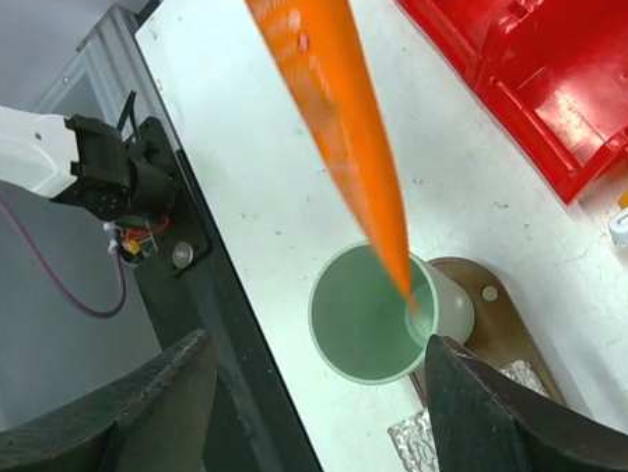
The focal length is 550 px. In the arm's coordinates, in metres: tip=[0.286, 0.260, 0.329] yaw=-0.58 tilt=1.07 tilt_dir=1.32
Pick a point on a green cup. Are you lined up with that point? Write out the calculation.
Green cup: at (369, 336)
Spot straight below the gripper: (530, 341)
Offset right in the picture ≈ -0.099 m
Offset up in the picture ≈ 0.003 m
Picture right, in the arm's axes = (cos(yaw), sin(yaw)) = (cos(-0.58), sin(-0.58)) = (0.836, -0.548)
Picture up, in the arm's axes = (-sin(yaw), cos(yaw)) = (0.548, 0.836)
Move = offset right × picture right + offset up × picture up = -0.099 × (0.836, -0.548) + 0.003 × (0.548, 0.836) = (-0.081, 0.057) m
Goal = tip + move = (0.286, 0.260) + (-0.081, 0.057) = (0.205, 0.317) m
Length of the move = √((-0.081)² + 0.057²) = 0.099 m
Lined up (within 0.02 m)? 0.099 ≥ 0.02, so no
